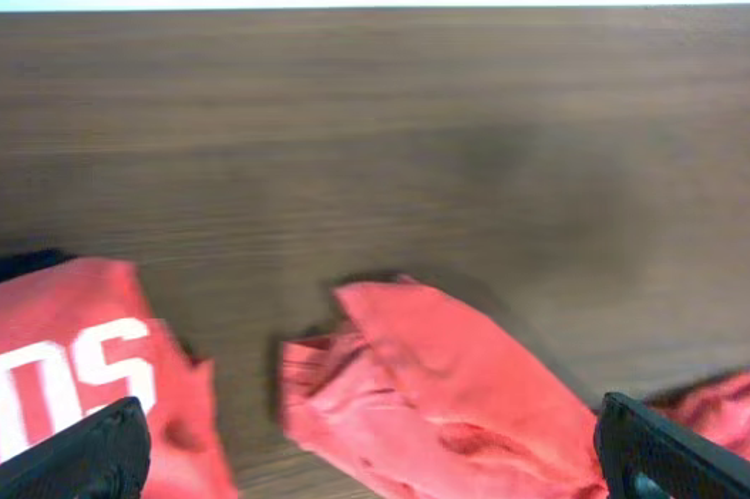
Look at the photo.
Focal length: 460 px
Q1. How big is the gap between the gripper tips and the fabric @ (47, 346) (cm)?
A1. 19 centimetres

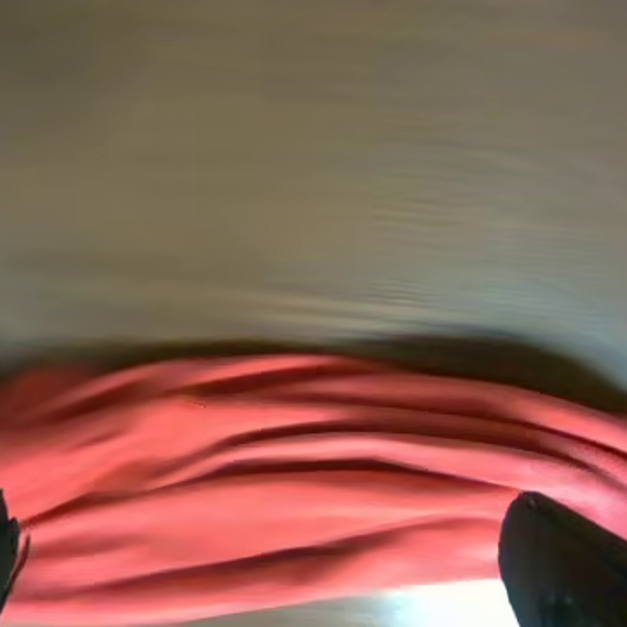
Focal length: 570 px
Q2. How big is the gap between the gripper tips and the fabric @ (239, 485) (cm)?
A2. 14 centimetres

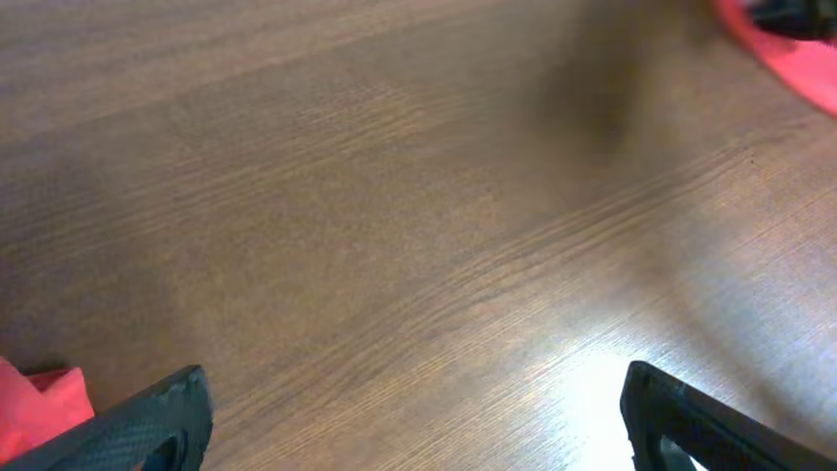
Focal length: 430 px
Q3. How big is the gap between the gripper tips and the fabric @ (45, 403) (cm)?
A3. 25 centimetres

